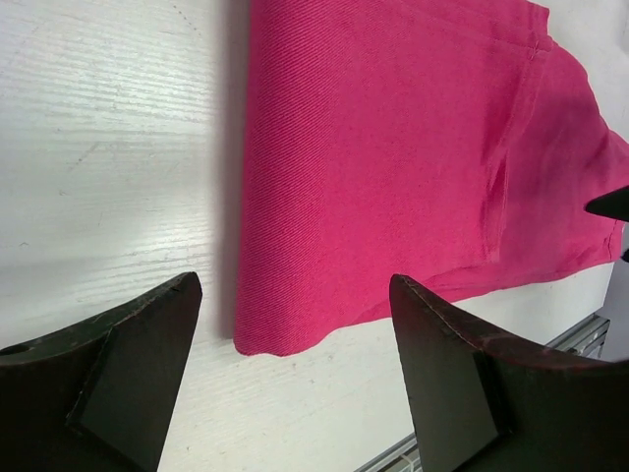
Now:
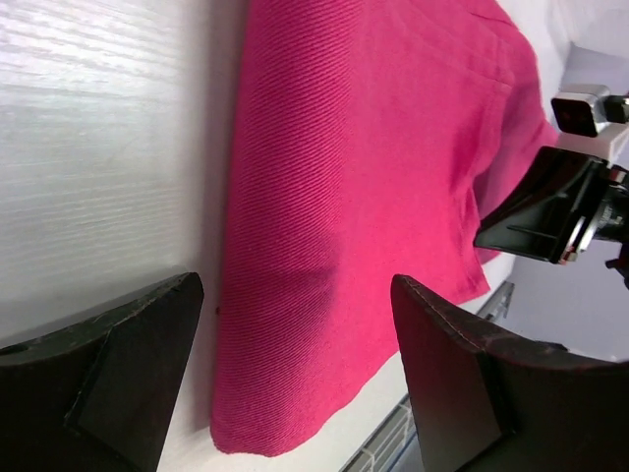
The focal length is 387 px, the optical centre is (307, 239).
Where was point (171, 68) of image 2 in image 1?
[208, 114]
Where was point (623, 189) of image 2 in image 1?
out of view
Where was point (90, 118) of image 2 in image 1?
[157, 147]
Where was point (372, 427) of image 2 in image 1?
[408, 430]
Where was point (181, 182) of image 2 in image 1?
[215, 188]
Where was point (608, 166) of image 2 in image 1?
out of view
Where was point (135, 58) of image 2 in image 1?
[185, 110]
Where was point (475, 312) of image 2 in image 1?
[545, 341]
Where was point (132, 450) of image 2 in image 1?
on the gripper
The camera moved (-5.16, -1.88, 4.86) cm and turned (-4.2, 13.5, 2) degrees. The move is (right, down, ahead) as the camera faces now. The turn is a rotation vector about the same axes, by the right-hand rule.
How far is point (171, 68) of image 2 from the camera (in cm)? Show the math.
Match in image 1: (208, 114)
Lens distortion: small
Corrected for the turn = (208, 114) rotated by (4.2, -13.5, -2) degrees = (92, 73)
Parallax in x = 92 - 171 = -79 px
Pixels from centre = 92 - 307 = -215 px
Depth = (focal length * move right - pixels from centre * move ahead) / parallax = (387 * (-5.16) - (-215) * 4.86) / (-79) = (-1996.92 - (-1044.9)) / (-79) = -952.02 / (-79) = 12.1 cm
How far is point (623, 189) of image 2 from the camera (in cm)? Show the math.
Match in image 1: out of view, so can't triangulate
Depth ~ 36.3 cm
